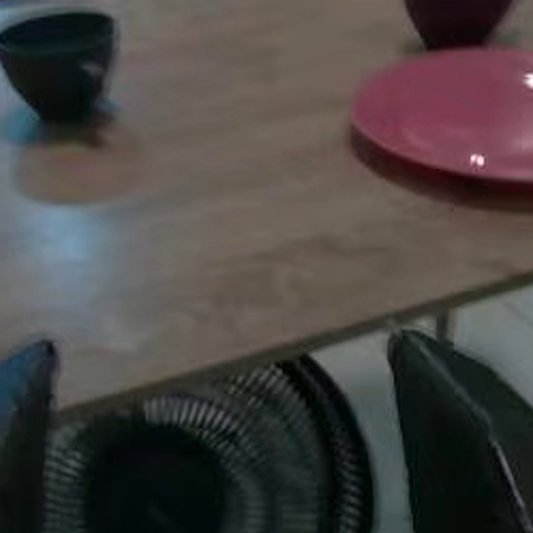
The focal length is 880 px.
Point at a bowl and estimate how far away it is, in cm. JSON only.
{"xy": [56, 61], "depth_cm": 60.5}
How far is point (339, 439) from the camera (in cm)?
66.4
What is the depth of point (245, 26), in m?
0.812
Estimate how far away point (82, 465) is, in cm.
63.9
